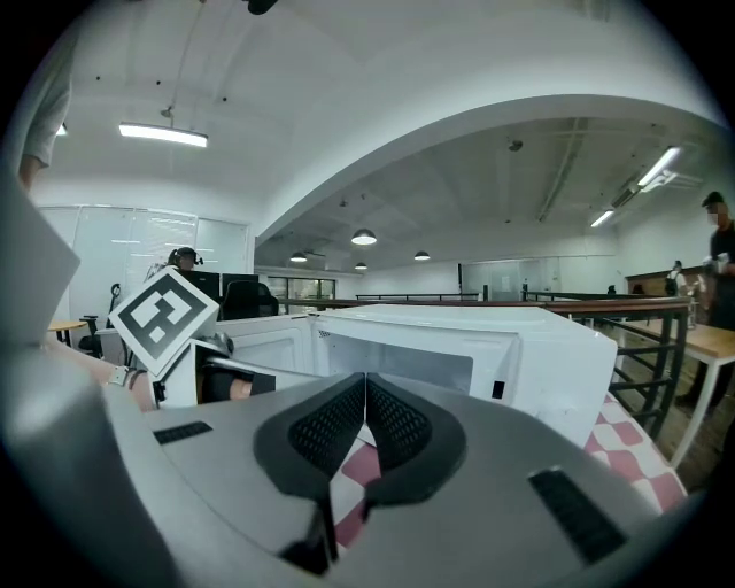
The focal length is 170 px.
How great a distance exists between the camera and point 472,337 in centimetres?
17.4

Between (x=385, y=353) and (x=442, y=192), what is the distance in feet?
14.269

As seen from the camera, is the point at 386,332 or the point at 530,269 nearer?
the point at 386,332

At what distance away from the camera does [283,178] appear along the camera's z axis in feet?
7.624

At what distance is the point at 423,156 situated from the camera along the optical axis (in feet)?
8.327

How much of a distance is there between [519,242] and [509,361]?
242.19 inches

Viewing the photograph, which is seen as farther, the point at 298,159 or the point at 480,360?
the point at 298,159

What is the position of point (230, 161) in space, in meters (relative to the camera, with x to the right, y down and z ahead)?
(-2.649, -2.529, 2.317)

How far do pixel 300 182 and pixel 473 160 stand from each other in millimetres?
3026

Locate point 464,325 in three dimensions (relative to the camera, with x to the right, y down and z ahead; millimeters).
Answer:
(112, 38, 185)

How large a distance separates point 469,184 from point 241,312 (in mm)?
4558

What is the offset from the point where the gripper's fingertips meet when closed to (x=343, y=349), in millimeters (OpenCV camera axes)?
(-55, 92, 323)

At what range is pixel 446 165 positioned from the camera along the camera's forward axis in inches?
107.04

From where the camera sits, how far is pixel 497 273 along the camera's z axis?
16.244 feet

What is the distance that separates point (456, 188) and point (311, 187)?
339.3 cm

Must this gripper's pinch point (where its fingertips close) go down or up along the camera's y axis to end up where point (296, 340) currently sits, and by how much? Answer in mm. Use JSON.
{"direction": "down", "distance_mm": 36}

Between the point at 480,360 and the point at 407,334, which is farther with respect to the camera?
the point at 407,334

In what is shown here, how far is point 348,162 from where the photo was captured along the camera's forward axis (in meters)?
1.317

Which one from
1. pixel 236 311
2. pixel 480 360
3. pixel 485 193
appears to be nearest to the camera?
pixel 480 360

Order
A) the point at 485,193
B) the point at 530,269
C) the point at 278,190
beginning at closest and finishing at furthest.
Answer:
the point at 278,190 → the point at 485,193 → the point at 530,269

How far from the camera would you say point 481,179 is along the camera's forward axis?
2.946 metres

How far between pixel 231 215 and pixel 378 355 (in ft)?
11.832

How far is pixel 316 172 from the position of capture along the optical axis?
1.665m

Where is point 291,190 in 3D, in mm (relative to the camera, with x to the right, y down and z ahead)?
(-1062, -1418, 2073)

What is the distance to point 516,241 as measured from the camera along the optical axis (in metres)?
4.206

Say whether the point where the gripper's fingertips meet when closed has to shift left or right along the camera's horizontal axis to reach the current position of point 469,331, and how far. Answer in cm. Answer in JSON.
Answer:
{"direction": "right", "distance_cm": 12.0}

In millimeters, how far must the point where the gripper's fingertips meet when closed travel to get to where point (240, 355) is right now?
233
